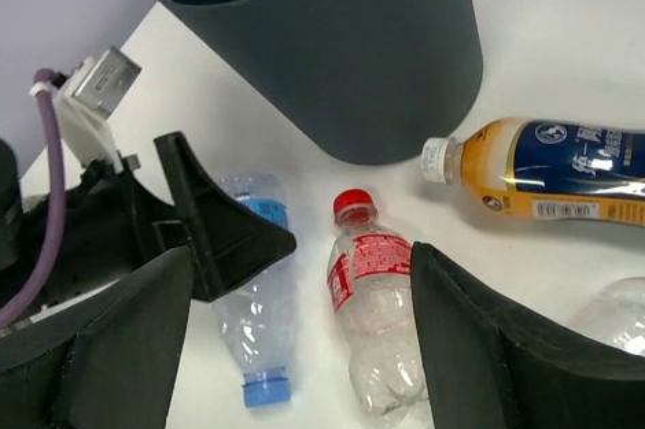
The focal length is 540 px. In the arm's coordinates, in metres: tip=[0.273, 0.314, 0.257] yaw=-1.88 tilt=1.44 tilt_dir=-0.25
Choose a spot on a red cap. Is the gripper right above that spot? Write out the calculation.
Red cap: at (352, 198)
Going straight down, the gripper lands at: (472, 398)
Offset right in the picture: about -0.057 m
Offset up in the picture: about 0.135 m
Picture right, in the arm's axes = (cos(yaw), sin(yaw)) = (cos(-1.88), sin(-1.88)) = (-0.304, -0.953)
Picture up, in the arm's axes = (-sin(yaw), cos(yaw)) = (0.953, -0.304)
Move = offset right * picture right + offset up * picture up = -0.057 * (-0.304, -0.953) + 0.135 * (0.953, -0.304) = (0.146, 0.013) m
New position = tip + move = (0.273, 0.314) + (0.146, 0.013) = (0.419, 0.327) m
Length of the move = sqrt(0.146^2 + 0.013^2) = 0.147 m
Lined up (within 0.02 m)? 0.147 >= 0.02, so no
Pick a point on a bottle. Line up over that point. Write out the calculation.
Bottle: at (369, 262)
Going straight down, the gripper lands at: (472, 398)
Offset right in the picture: about -0.038 m
Offset up in the picture: about 0.073 m
Picture right, in the arm's axes = (cos(yaw), sin(yaw)) = (cos(-1.88), sin(-1.88)) = (-0.304, -0.953)
Picture up, in the arm's axes = (-sin(yaw), cos(yaw)) = (0.953, -0.304)
Move = offset right * picture right + offset up * picture up = -0.038 * (-0.304, -0.953) + 0.073 * (0.953, -0.304) = (0.081, 0.014) m
New position = tip + move = (0.273, 0.314) + (0.081, 0.014) = (0.354, 0.328) m
Length of the move = sqrt(0.081^2 + 0.014^2) = 0.082 m
Already lined up (within 0.02 m)? 0.082 >= 0.02, so no
